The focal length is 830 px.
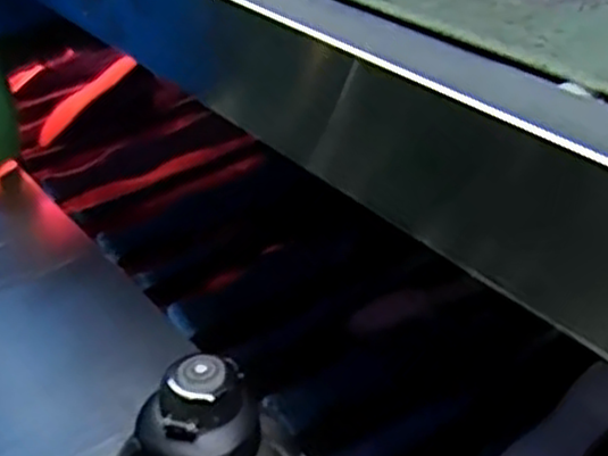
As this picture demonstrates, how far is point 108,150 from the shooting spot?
3.955 feet

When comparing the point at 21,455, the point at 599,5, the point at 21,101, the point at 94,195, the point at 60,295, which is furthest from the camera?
the point at 21,101

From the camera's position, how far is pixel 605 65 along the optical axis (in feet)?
1.351

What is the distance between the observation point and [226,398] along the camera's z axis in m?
0.511

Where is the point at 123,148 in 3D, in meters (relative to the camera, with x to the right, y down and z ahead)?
(-0.264, -0.117, 1.213)

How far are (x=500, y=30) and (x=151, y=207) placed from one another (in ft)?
2.490

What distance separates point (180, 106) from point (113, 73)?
0.114 m

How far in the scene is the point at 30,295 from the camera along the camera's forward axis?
924mm

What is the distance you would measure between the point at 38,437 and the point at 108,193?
1.513 ft

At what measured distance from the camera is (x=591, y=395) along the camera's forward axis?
72.6cm

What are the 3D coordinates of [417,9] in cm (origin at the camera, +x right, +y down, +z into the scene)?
(6.8, -13.0, 48.9)

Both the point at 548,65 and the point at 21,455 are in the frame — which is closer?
the point at 548,65

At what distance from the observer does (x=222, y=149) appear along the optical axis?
1.216 meters

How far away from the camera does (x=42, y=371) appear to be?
82.6cm

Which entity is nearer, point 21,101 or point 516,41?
point 516,41

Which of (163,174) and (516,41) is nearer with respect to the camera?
(516,41)

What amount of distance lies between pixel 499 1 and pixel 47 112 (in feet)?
3.079

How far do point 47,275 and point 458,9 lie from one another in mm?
637

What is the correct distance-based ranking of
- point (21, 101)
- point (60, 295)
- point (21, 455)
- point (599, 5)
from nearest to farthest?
1. point (599, 5)
2. point (21, 455)
3. point (60, 295)
4. point (21, 101)

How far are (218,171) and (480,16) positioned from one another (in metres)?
0.752

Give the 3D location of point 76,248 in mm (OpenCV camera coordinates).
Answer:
(-275, 24, 1008)

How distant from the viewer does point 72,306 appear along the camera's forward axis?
0.919m

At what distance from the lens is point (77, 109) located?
4.034 ft
